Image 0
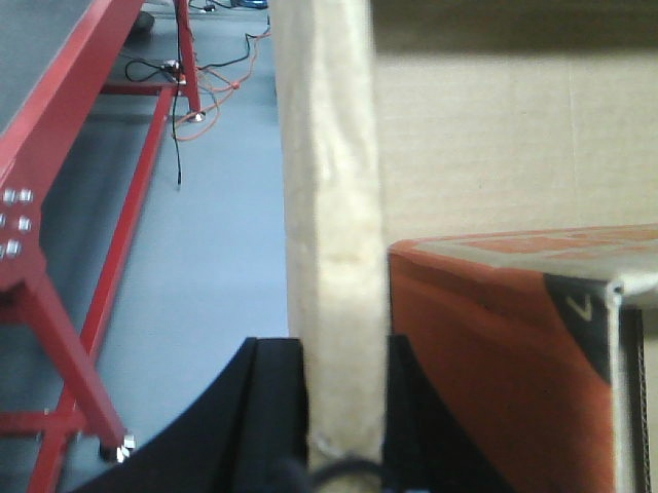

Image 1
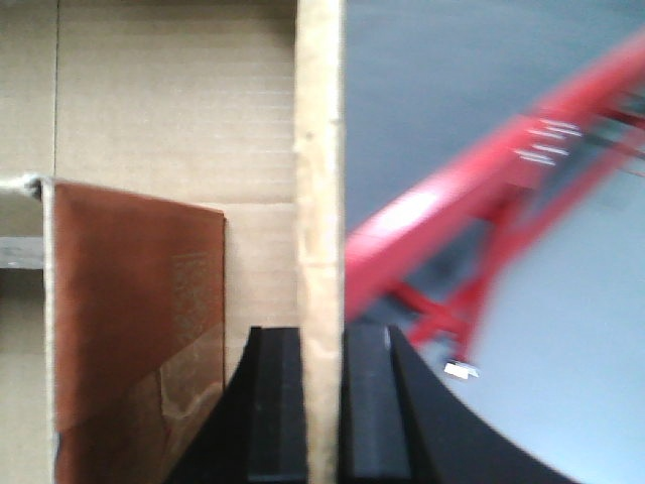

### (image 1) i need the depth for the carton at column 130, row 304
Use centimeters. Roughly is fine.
As far as I can tell, the carton at column 130, row 304 is 13 cm from the camera.

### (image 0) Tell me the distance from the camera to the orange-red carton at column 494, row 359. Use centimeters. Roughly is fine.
The depth of the orange-red carton at column 494, row 359 is 16 cm.

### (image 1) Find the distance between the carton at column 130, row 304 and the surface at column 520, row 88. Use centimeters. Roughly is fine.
The direct distance between the carton at column 130, row 304 and the surface at column 520, row 88 works out to 84 cm.

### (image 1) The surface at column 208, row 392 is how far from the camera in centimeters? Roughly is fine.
In camera coordinates, the surface at column 208, row 392 has a depth of 21 cm.

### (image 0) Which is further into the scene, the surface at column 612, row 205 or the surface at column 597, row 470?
Of the surface at column 612, row 205 and the surface at column 597, row 470, the camera is farther from the surface at column 612, row 205.

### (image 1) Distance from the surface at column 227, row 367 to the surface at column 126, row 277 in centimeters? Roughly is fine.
Taking depth into account, the surface at column 126, row 277 and the surface at column 227, row 367 are 13 cm apart.

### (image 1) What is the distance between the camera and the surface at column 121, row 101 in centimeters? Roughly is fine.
The depth of the surface at column 121, row 101 is 27 cm.

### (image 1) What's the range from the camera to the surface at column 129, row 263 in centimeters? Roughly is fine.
Looking through the camera, the surface at column 129, row 263 is about 13 cm away.

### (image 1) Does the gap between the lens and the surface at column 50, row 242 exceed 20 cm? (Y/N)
N

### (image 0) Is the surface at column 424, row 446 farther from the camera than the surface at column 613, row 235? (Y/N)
N

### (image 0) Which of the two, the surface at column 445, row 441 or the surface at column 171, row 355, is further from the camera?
Of the surface at column 445, row 441 and the surface at column 171, row 355, the one farther from the camera is the surface at column 171, row 355.

